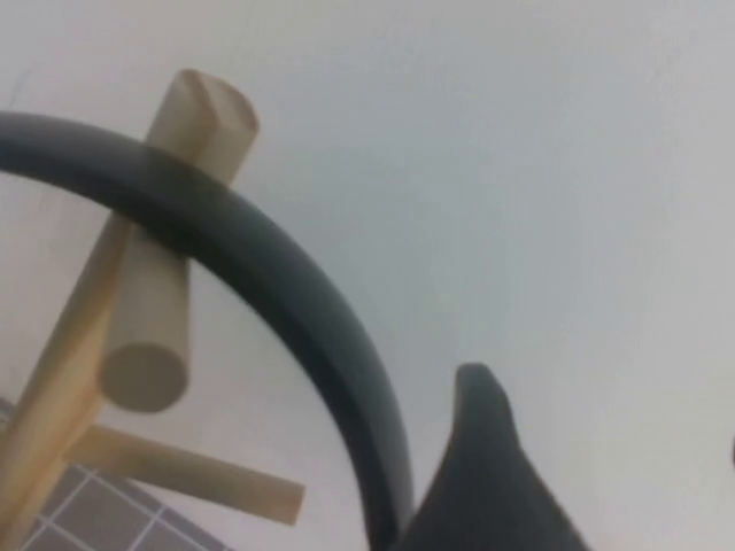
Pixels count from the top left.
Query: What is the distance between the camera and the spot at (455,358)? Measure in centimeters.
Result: 38.2
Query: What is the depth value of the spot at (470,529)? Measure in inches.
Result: 2.7
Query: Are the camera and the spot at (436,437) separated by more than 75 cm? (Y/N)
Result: N
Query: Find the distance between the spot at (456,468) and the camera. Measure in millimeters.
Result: 84
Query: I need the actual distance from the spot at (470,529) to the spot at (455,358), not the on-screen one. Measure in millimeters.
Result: 316
